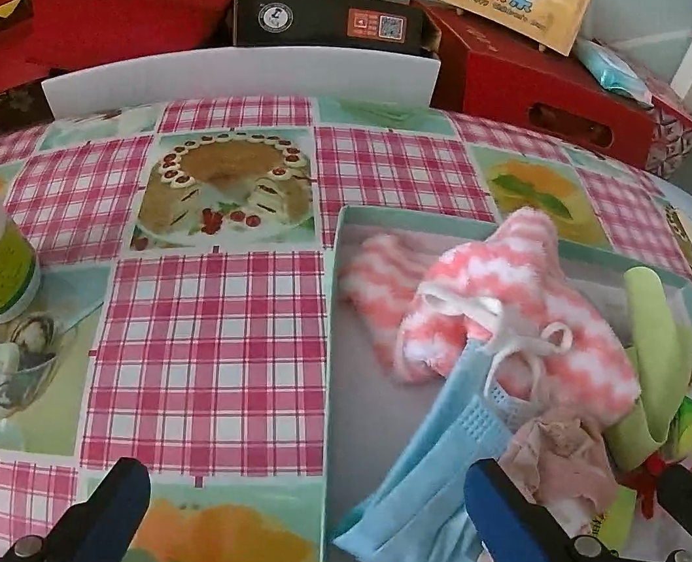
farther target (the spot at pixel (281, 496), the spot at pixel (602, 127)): spot at pixel (602, 127)
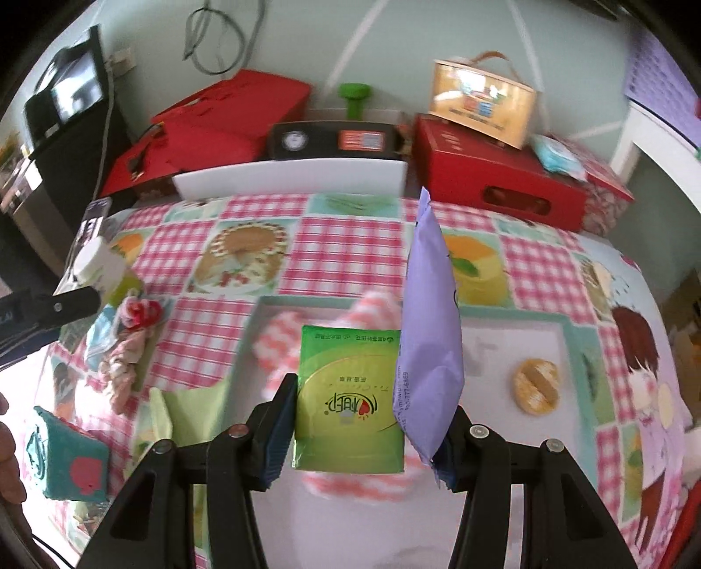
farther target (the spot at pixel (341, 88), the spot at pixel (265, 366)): spot at pixel (341, 88)
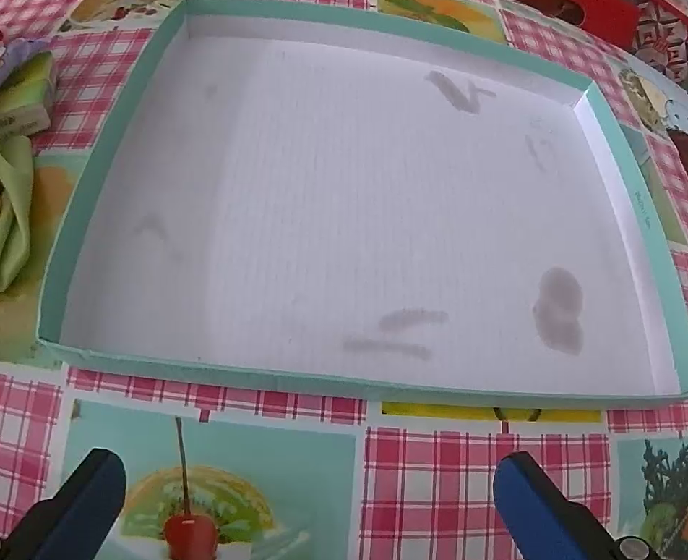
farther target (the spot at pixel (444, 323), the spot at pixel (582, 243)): spot at pixel (582, 243)
